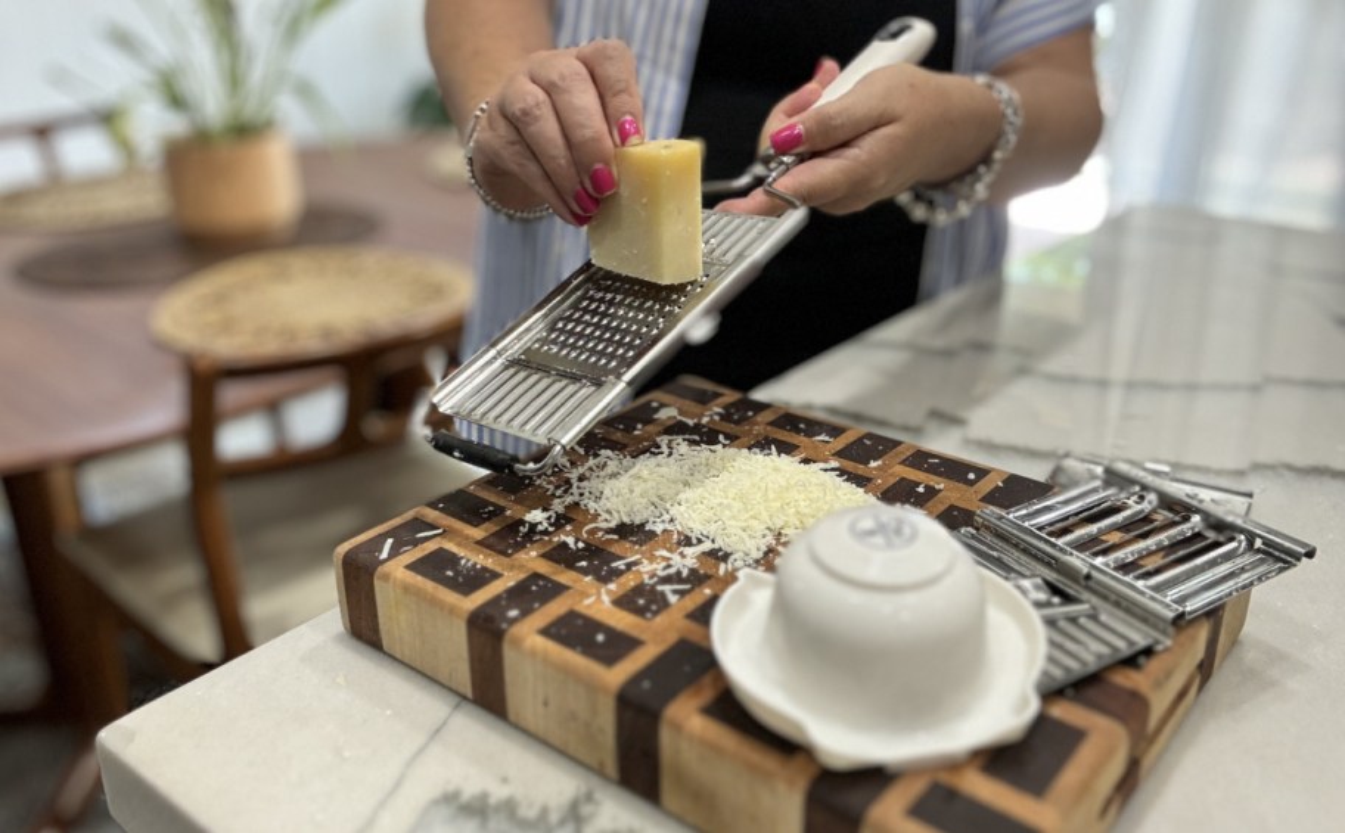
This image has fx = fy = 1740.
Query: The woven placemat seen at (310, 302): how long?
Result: Probably 31.4 centimeters.
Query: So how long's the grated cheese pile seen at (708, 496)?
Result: It's 16.4 centimeters long.
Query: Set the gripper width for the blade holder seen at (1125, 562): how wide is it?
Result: 9.2 centimeters wide.
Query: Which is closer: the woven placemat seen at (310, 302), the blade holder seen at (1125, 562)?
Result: Should be the blade holder.
